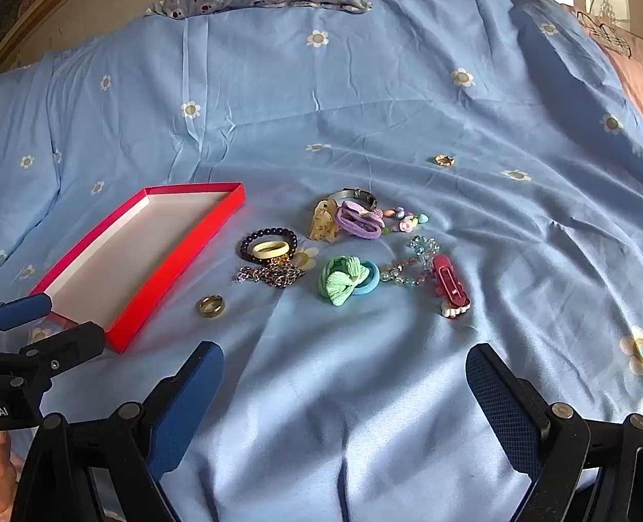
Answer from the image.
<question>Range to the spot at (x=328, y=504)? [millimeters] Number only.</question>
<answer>129</answer>
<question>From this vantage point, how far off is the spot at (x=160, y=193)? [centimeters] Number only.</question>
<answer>47.8</answer>
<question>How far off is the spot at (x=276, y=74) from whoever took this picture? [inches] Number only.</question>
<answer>23.6</answer>
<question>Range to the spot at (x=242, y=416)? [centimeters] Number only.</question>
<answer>16.3</answer>
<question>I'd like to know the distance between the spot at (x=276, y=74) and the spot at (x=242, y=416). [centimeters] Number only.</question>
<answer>66.4</answer>
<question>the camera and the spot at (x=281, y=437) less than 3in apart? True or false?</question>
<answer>False.</answer>
